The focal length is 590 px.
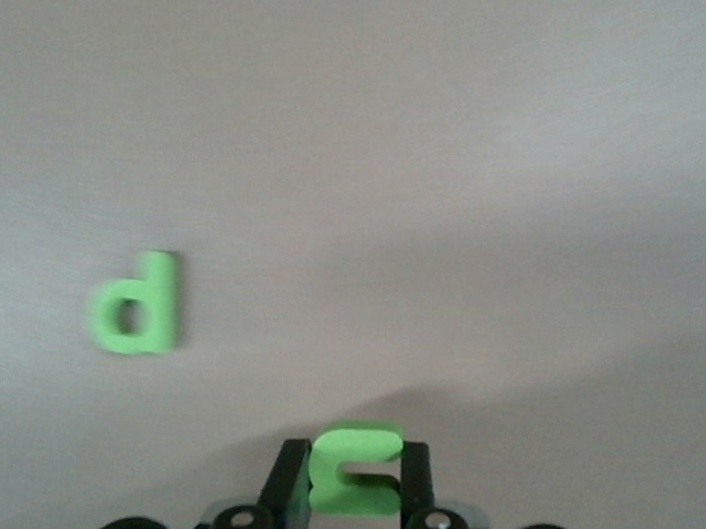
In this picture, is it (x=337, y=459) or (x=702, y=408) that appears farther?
(x=702, y=408)

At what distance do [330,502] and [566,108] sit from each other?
0.142 metres

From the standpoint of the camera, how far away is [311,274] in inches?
7.49

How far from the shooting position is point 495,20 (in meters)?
0.190

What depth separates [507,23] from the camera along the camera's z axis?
19.0 centimetres

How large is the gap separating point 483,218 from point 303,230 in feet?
0.191

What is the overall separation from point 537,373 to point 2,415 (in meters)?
0.171

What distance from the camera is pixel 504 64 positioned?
19.0cm

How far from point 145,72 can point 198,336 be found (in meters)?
0.085

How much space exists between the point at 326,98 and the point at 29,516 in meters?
0.162

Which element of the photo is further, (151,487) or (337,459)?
(151,487)

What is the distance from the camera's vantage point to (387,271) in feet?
0.624

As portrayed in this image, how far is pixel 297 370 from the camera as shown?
0.190 metres

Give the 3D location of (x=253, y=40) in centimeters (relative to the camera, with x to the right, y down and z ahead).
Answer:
(-3.1, -7.1, 19.0)

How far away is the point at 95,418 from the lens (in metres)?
0.190

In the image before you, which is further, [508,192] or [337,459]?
[508,192]

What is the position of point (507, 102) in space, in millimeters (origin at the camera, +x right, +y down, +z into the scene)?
(51, -53, 190)

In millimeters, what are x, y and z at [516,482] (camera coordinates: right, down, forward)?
(54, 72, 190)

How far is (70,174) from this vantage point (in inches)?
7.49

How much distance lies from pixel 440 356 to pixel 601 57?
11.3cm

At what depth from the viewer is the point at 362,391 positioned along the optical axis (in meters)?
0.190
